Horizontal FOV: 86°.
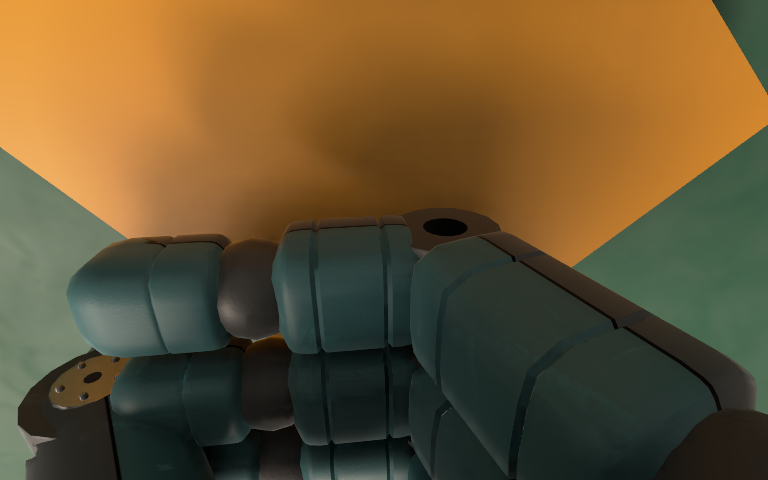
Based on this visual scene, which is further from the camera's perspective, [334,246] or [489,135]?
[489,135]

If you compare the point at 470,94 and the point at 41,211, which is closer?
the point at 470,94

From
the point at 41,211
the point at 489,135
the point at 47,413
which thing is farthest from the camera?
the point at 41,211

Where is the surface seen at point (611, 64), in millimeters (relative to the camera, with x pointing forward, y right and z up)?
(115, 63, 48)

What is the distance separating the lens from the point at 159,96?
0.120 m

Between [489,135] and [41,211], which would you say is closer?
[489,135]

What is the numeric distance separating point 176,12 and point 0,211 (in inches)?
6.06

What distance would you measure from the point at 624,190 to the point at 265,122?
0.112m

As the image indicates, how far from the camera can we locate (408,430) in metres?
0.102

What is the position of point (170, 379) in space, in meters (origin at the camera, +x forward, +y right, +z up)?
(0.093, -0.048, -0.031)

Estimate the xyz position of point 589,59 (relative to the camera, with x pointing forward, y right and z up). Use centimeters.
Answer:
(11.4, 5.6, 5.0)

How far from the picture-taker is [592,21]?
0.110m

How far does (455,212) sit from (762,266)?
0.192 metres

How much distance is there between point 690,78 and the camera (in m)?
0.116

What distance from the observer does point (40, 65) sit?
0.117m

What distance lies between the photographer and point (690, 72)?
11.5 cm

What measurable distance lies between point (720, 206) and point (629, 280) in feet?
0.162

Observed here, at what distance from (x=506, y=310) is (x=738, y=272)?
20.6 centimetres

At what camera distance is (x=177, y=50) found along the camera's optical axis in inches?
4.52

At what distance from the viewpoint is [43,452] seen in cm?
8.9

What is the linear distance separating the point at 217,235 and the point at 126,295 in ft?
0.071

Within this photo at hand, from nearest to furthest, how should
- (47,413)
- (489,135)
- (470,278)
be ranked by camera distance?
(470,278)
(47,413)
(489,135)

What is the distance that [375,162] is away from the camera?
0.128 meters
